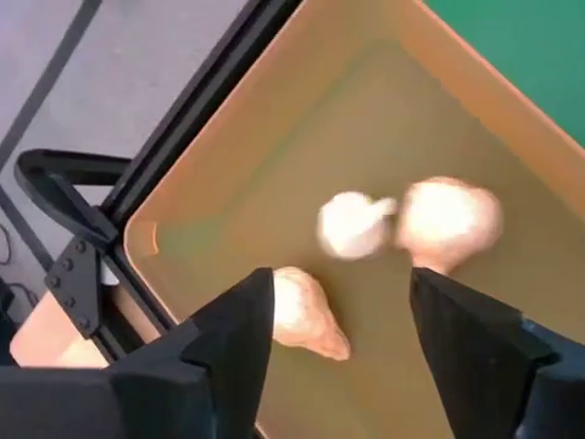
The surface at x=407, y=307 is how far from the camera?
Roughly 8.7 in.
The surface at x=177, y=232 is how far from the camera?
Roughly 9.3 in.
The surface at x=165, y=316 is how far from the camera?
Roughly 10.4 in.
